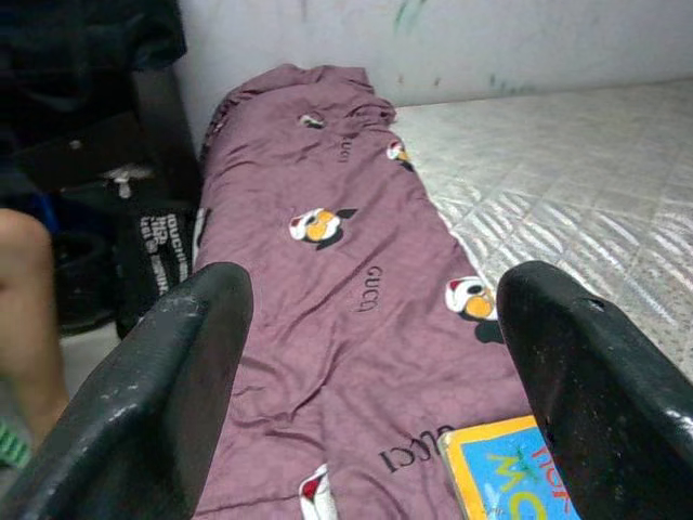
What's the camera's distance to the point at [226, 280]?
8.9 centimeters
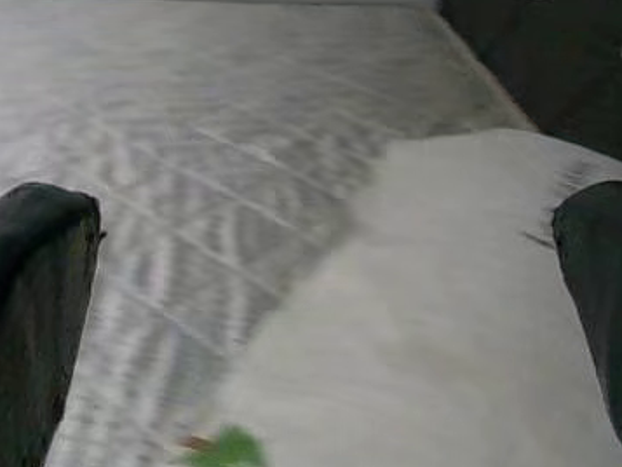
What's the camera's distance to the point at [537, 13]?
99.6 centimeters
